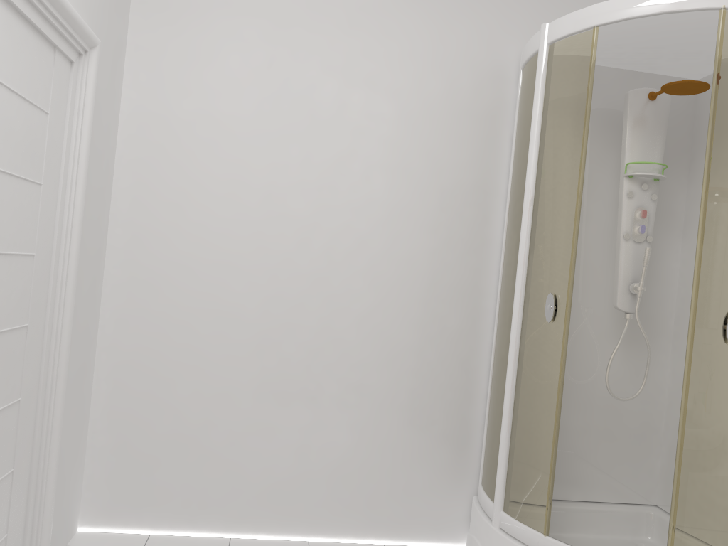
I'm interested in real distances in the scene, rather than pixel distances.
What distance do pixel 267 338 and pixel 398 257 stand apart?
2.19 ft

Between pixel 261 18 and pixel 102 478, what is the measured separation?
205 centimetres

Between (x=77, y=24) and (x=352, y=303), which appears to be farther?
(x=352, y=303)

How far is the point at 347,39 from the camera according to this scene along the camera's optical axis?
8.99ft

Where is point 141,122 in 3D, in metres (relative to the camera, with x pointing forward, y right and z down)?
(2.63, -0.93, -0.63)

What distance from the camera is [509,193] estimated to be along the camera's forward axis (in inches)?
109

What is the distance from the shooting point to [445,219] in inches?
110

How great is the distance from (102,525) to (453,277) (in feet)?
5.98

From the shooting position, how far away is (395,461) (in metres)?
2.79

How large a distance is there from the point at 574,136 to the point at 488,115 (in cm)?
60

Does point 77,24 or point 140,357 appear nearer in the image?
point 77,24

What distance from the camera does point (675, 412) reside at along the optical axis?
2.85 meters

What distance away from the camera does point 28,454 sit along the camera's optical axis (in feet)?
6.46

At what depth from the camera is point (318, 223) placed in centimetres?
273

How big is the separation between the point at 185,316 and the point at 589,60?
73.8 inches

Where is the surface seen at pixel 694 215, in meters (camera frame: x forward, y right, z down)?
(2.85, 1.50, -0.26)

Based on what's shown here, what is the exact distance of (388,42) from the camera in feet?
9.06

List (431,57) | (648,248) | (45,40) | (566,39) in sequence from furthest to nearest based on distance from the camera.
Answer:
1. (431,57)
2. (648,248)
3. (566,39)
4. (45,40)

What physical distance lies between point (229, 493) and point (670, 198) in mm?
2382

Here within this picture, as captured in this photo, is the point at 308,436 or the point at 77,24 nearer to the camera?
the point at 77,24

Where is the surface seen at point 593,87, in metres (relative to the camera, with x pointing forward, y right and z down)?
(2.86, 1.04, -0.84)

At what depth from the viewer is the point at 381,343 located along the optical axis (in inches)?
109

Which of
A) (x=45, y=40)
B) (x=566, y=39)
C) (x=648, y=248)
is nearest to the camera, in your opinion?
(x=45, y=40)
